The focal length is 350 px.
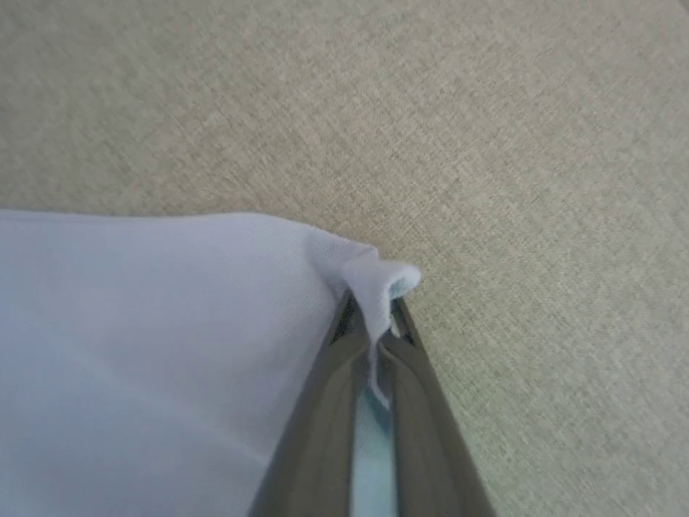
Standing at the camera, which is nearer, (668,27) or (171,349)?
(171,349)

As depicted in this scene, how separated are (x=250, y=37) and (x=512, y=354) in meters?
0.12

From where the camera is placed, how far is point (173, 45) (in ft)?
0.32

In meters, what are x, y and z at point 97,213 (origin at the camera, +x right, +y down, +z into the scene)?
(-0.066, -0.012, 0.095)

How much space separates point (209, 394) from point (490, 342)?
0.260ft

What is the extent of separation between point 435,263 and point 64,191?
102 millimetres

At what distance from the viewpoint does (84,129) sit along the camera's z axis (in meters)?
0.09

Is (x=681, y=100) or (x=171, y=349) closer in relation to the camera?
(x=171, y=349)

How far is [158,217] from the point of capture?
96 mm

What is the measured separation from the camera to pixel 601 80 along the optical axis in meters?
0.12

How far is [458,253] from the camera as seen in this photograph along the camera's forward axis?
10.3 centimetres

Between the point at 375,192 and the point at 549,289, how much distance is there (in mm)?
62

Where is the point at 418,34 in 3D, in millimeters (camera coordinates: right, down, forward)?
(23, -70, 108)

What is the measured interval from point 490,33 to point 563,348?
10.4 centimetres

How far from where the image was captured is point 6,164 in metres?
0.09

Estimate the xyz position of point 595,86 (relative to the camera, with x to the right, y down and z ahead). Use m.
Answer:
(0.088, -0.060, 0.117)

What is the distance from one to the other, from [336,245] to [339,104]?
0.136 feet

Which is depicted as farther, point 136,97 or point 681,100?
point 681,100

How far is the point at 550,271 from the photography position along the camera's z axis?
0.11 metres

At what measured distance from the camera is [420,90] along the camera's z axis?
0.11 meters

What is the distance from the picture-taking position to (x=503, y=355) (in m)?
0.10
